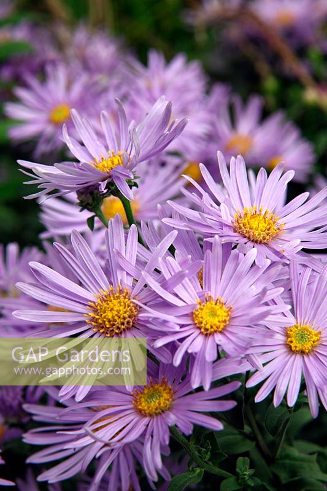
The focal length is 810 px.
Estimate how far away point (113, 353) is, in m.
0.220
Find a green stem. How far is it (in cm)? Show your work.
Pixel: (197, 456)
Opposite edges: (170, 428), (226, 478)
Apparent span = √((226 - 170)² + (478 - 428)²) = 75 px
Real span ≈ 2.0 cm
Distance = focal length × real span / apparent span = 810 × 2.0 / 75 = 21.6 cm
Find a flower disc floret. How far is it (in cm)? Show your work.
Pixel: (113, 312)
Opposite edges: (93, 328), (130, 297)
Apparent span = √((130 - 93)² + (328 - 297)²) = 48 px
Real span ≈ 1.4 cm
Distance = focal length × real span / apparent span = 810 × 1.4 / 48 = 23.6 cm
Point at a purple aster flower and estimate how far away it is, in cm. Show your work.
Pixel: (126, 421)
Opposite edges: (28, 458), (238, 386)
Apparent span = √((238 - 28)² + (458 - 386)²) = 222 px
Real span ≈ 6.0 cm
Distance = focal length × real span / apparent span = 810 × 6.0 / 222 = 21.9 cm
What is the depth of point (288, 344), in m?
0.225
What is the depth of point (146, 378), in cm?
22.5
